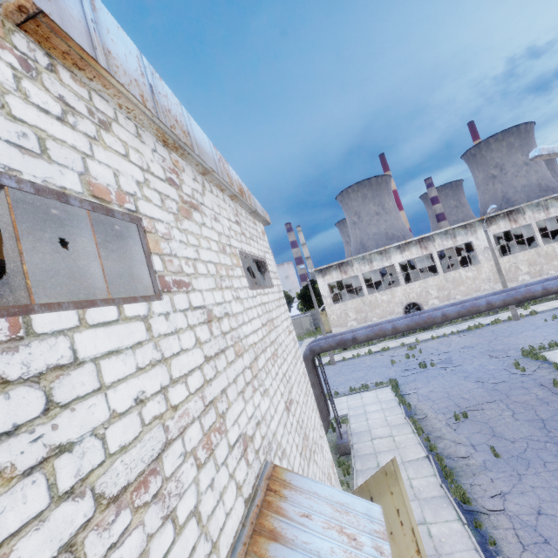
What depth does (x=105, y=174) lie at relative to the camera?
3.03 m

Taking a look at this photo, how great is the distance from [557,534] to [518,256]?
29275 mm

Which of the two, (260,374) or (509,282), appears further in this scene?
(509,282)

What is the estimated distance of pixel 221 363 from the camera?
4.28 metres

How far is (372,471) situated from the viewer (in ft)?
38.2

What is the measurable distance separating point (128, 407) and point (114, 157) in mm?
2750

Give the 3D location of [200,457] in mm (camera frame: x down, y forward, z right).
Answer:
(2013, 3150, -881)

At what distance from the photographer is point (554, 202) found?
2841 cm

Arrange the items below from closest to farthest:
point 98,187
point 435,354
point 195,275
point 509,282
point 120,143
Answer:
point 98,187, point 120,143, point 195,275, point 435,354, point 509,282

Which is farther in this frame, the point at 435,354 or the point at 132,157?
the point at 435,354

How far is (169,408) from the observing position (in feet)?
9.51

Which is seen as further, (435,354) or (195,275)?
(435,354)

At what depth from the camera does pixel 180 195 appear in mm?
4684

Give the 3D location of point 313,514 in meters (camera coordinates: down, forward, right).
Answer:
(3.34, 3.95, 0.49)

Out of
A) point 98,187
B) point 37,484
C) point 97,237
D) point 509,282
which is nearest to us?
point 37,484

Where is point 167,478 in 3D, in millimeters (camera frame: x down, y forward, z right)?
(1855, 2598, -1035)

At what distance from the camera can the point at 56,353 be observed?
6.45ft

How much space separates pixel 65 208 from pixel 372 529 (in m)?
5.51

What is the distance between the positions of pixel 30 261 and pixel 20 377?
21.7 feet

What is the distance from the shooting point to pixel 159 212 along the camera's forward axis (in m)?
3.88

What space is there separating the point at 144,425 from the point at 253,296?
14.9 ft

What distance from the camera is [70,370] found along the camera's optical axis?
2.03m

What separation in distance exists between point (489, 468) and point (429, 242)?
24879mm
